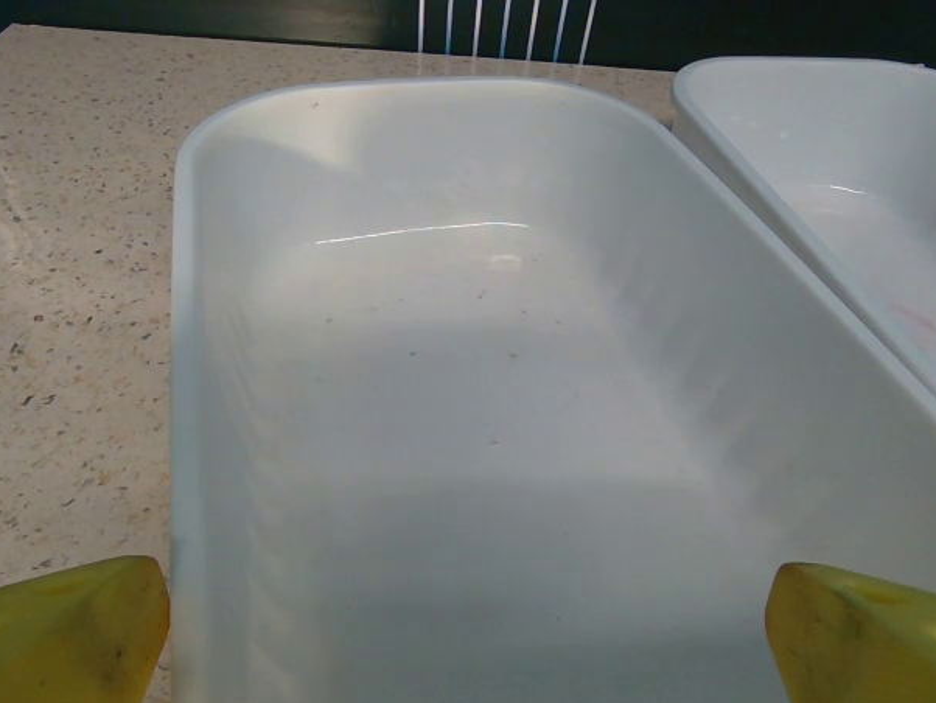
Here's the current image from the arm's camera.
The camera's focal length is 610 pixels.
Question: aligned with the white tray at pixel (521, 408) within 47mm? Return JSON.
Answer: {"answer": true}

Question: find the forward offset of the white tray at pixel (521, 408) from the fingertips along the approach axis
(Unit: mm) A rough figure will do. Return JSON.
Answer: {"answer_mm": 110}

